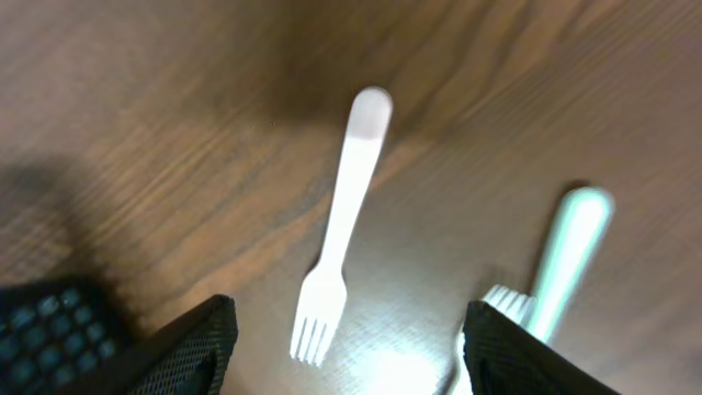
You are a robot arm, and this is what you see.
Q: How far is the spot at pixel column 599, row 327 away from the spot at pixel column 41, row 80? In cm, please. Answer in JSON.
A: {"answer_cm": 37.0}
Q: Tell me how far it is between the spot at pixel column 536, row 280 and the spot at pixel column 507, row 211. In cm, please. Answer in JSON.
A: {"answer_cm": 4.3}
Q: How far away does the spot at pixel column 34, row 236 sit from the point where this was shot? In cm, please. Answer in JSON.
A: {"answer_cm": 23.1}
Q: Measure the straight-line distance from the spot at pixel column 34, row 236 to the spot at pixel column 102, row 71. In cm, please. Answer in JSON.
A: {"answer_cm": 11.7}
